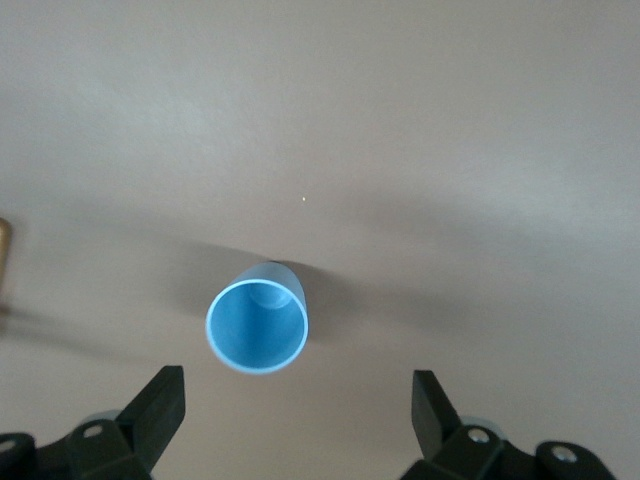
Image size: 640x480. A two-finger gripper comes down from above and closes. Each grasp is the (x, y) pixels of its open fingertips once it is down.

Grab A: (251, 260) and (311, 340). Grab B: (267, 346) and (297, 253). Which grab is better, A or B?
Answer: A

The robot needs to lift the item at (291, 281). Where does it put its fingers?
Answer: [[209, 299], [311, 334]]

